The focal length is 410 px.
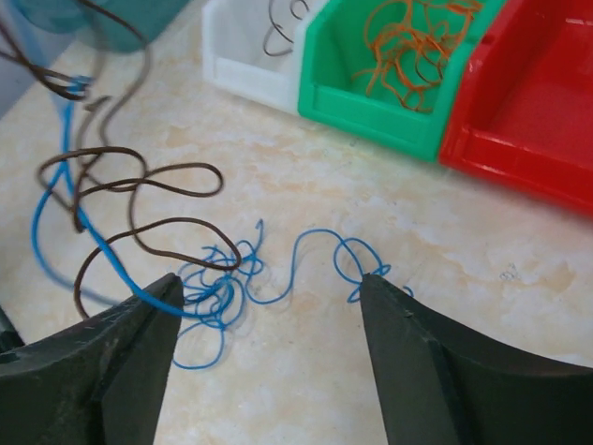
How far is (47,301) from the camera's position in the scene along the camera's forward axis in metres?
0.377

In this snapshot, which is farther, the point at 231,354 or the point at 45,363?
the point at 231,354

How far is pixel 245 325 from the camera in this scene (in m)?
0.298

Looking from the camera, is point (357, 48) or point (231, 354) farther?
point (357, 48)

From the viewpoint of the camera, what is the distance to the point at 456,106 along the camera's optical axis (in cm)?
25.2

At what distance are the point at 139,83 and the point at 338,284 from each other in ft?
1.191

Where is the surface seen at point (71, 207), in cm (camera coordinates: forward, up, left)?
(42.4, 1.6, 24.1)

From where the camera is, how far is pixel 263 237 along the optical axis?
0.327 metres

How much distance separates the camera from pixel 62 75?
0.560 m

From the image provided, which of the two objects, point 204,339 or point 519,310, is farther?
point 204,339

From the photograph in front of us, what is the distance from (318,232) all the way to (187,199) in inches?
5.37

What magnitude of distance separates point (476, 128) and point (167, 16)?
418 millimetres

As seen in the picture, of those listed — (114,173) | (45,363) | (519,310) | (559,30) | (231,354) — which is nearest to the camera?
(45,363)

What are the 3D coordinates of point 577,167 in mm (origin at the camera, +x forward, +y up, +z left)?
(226, 30, -155)

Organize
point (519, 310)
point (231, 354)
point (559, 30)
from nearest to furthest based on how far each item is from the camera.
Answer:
1. point (519, 310)
2. point (231, 354)
3. point (559, 30)

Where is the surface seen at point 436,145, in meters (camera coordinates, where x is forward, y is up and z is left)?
(0.269, 0.050, -0.091)

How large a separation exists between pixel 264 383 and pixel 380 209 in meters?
0.149

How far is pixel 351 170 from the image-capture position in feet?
1.076

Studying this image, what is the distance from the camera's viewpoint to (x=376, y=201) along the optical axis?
1.010 ft

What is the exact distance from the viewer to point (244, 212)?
0.345 m

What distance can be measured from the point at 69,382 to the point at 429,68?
0.348 metres

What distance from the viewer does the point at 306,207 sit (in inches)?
12.86

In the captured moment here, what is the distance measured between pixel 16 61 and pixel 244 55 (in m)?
0.418
